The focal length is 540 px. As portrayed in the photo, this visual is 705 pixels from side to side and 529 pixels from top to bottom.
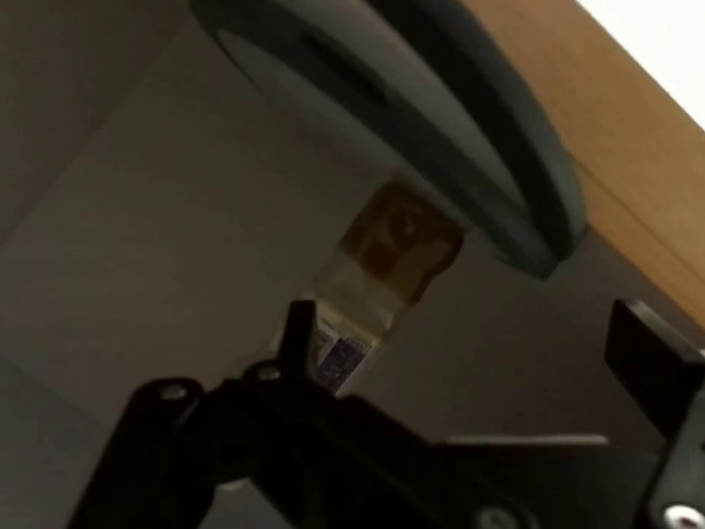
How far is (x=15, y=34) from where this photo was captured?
0.31 metres

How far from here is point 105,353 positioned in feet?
1.63

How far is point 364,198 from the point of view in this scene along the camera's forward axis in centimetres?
47.9

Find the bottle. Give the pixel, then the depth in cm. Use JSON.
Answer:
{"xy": [397, 246], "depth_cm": 33.3}

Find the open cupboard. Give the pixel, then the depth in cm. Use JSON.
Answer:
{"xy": [669, 184], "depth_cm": 24.2}

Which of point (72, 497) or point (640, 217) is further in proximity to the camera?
point (72, 497)

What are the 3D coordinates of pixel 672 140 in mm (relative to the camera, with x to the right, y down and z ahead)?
(144, -56, 239)

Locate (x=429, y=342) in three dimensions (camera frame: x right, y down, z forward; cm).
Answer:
(7.5, 7.6, 52.1)

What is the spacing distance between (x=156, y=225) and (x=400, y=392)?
0.28 m

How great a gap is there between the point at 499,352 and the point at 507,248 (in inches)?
11.71

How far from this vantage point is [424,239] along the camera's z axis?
33.6cm

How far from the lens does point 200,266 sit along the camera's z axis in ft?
1.60

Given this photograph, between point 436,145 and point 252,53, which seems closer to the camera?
point 436,145

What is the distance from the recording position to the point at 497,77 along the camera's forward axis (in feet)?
0.60

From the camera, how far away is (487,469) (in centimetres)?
8.8

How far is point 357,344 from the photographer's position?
0.32 metres

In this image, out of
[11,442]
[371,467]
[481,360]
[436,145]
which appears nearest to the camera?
[371,467]

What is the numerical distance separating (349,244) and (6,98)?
23.2 cm

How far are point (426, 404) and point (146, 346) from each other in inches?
10.67
